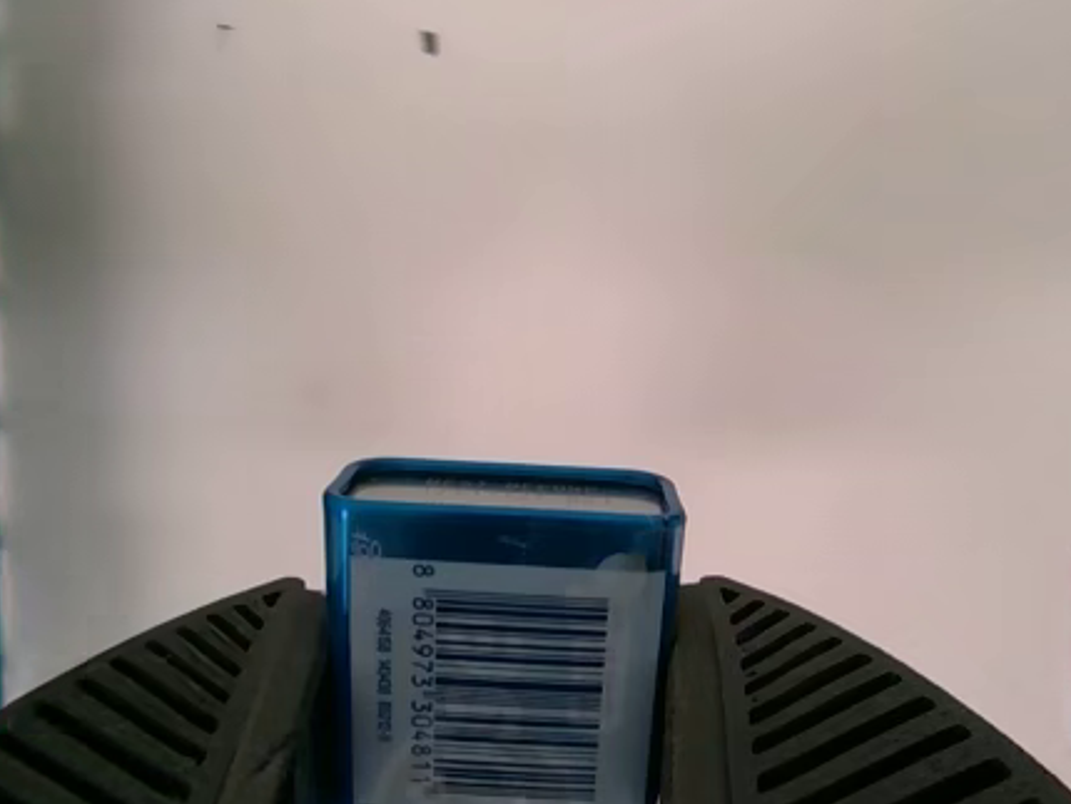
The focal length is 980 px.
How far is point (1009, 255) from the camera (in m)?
0.287
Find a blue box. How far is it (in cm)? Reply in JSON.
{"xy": [501, 596], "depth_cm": 11.0}
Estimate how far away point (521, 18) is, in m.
0.281
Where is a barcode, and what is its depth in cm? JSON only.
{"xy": [519, 660], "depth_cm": 11.1}
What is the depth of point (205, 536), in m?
0.279
